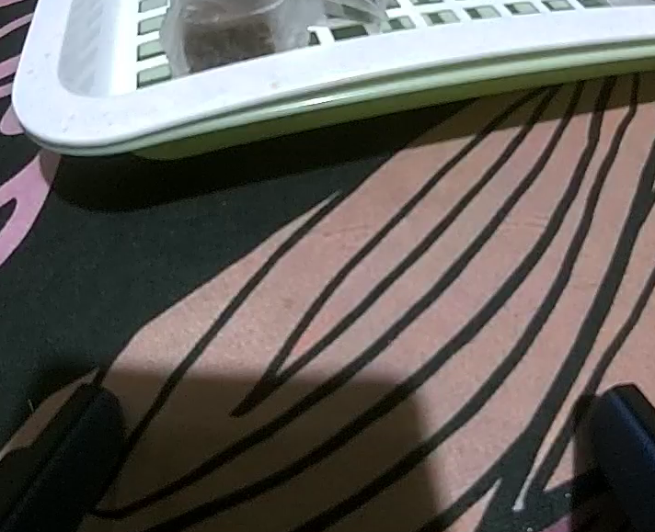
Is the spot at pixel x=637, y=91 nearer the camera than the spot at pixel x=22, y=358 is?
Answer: no
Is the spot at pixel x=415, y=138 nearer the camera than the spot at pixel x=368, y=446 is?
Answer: no
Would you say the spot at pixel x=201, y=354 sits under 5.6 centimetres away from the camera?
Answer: no
